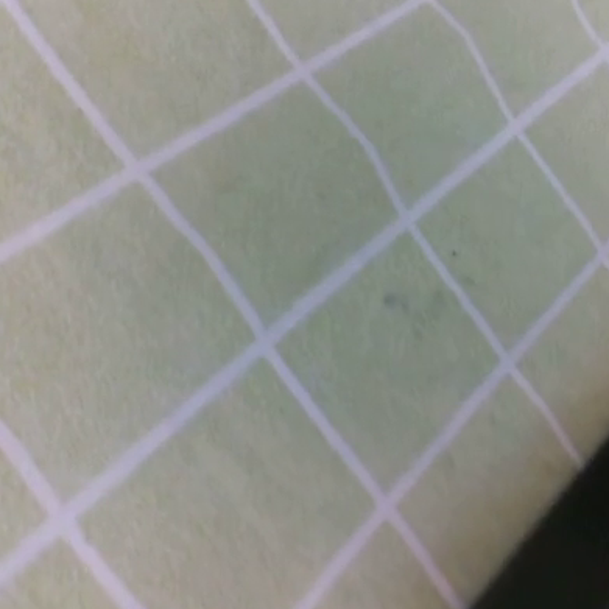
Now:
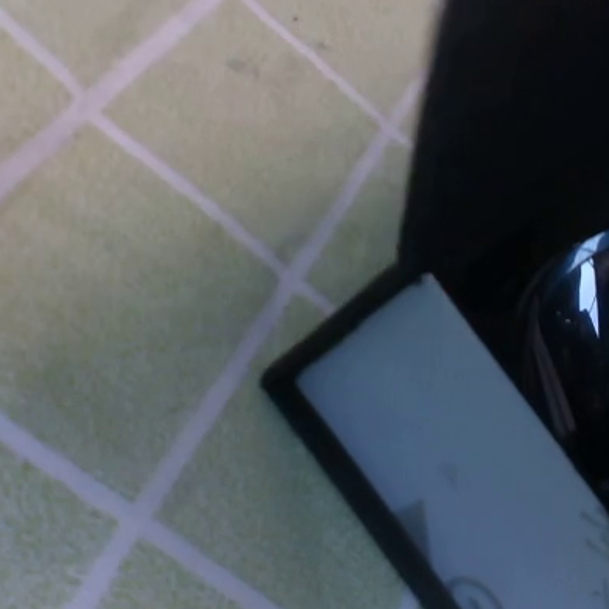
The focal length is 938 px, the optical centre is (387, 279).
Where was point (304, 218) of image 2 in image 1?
[409, 444]
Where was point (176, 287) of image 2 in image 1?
[292, 501]
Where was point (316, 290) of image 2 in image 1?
[402, 511]
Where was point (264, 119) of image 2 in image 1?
[401, 350]
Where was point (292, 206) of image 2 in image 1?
[402, 432]
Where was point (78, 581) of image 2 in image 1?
out of view
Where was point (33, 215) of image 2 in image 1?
[204, 434]
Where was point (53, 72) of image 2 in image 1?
[247, 310]
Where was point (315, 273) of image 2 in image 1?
[405, 495]
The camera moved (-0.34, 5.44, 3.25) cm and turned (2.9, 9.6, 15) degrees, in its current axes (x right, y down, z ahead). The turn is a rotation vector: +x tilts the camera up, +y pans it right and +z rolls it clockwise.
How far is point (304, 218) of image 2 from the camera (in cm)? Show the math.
Match in image 1: (409, 444)
Lens distortion: small
Without the rotation = (409, 444) rotated by (-2.9, -9.6, -15) degrees = (301, 503)
Shift in y = 503 - 218 = 285 px
Pixels from centre = 503 - 279 = 224 px
Depth = (focal length * move down - pixels from centre * move ahead) / shift = (938 * 5.44 - 224 * 3.25) / 285 = (5102.72 - 728) / 285 = 4374.72 / 285 = 15.3 cm
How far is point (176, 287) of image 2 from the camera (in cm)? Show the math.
Match in image 1: (292, 501)
Lens distortion: small
Without the rotation = (292, 501) rotated by (-2.9, -9.6, -15) degrees = (199, 597)
Shift in y = 597 - 287 = 310 px
Pixels from centre = 597 - 279 = 318 px
Depth = (focal length * move down - pixels from centre * move ahead) / shift = (938 * 5.44 - 318 * 3.25) / 310 = (5102.72 - 1033.5) / 310 = 4069.22 / 310 = 13.1 cm
